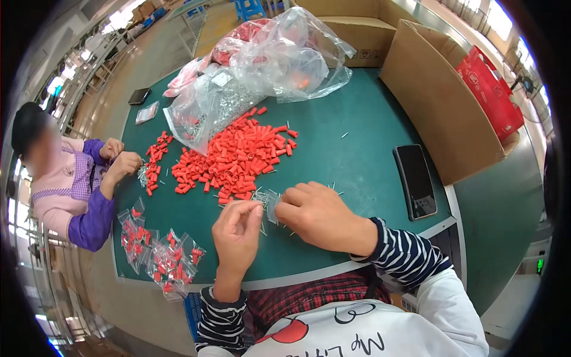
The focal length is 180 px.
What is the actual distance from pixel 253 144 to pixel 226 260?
238 millimetres

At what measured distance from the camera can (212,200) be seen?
0.380 meters

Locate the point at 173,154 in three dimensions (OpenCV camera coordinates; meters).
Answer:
(-0.293, -0.076, 0.437)

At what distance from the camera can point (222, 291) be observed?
0.240 metres

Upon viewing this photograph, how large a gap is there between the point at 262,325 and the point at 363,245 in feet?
0.974

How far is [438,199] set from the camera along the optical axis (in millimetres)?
290

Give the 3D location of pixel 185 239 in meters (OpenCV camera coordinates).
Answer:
(-0.212, 0.128, 0.354)

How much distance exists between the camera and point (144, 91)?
543mm

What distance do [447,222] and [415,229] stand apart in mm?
106

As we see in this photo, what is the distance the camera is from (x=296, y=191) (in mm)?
250

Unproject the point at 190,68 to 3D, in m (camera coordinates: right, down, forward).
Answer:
(-0.320, -0.403, 0.501)

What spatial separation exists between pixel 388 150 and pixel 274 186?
0.264m

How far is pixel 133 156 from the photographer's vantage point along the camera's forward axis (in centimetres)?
39.9

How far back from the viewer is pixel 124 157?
37.1 centimetres

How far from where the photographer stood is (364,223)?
8.57 inches

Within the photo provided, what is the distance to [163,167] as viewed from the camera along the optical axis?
1.401ft

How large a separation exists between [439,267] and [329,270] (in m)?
0.203

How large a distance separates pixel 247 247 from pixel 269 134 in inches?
9.56
